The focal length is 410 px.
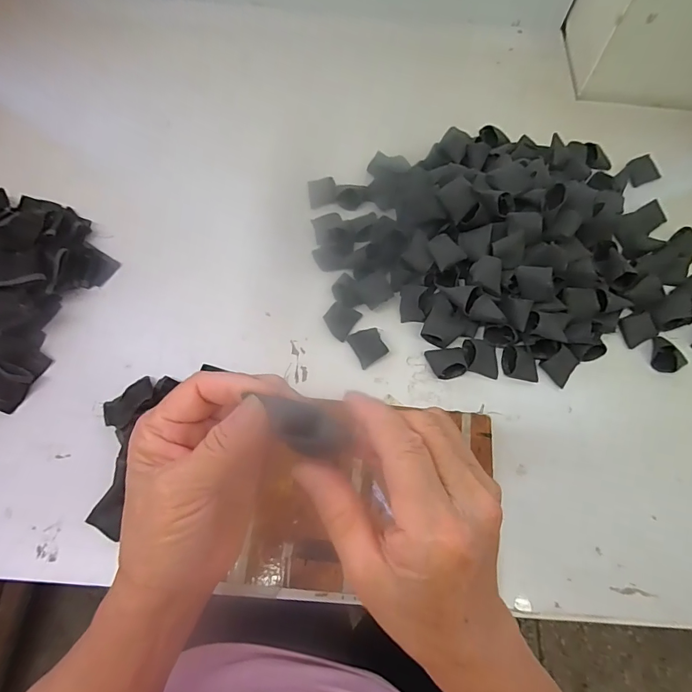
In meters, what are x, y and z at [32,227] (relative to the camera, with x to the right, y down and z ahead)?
(-0.342, -0.127, 0.458)

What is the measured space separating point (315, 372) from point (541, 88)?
59.4cm

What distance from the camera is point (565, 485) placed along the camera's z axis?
41.5cm

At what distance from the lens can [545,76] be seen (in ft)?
2.26

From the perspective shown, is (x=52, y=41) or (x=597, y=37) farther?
(x=52, y=41)

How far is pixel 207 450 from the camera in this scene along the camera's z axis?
0.588ft

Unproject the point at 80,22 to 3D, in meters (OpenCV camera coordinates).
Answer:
(-0.446, -0.538, 0.724)

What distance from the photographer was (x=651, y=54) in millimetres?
598

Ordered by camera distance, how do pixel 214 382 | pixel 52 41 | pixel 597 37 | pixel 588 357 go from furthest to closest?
pixel 52 41, pixel 597 37, pixel 588 357, pixel 214 382

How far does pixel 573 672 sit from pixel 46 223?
1.39 metres

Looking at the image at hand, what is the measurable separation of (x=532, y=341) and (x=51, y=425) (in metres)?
0.52

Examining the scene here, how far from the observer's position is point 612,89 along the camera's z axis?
64.0 centimetres

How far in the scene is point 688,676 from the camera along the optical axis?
38.32 inches

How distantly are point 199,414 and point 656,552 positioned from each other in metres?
0.46

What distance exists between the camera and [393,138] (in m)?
0.59

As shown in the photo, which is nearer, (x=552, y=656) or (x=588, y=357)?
(x=588, y=357)

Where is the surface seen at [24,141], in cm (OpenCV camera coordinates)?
(-43.3, -27.2, 57.1)

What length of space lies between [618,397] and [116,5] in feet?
3.23

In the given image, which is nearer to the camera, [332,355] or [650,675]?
[332,355]

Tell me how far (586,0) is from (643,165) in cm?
30.0

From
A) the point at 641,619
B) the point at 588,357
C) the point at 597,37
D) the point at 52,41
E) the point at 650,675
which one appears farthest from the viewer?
the point at 650,675

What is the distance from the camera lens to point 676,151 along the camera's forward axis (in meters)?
0.67

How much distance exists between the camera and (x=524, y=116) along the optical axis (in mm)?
641
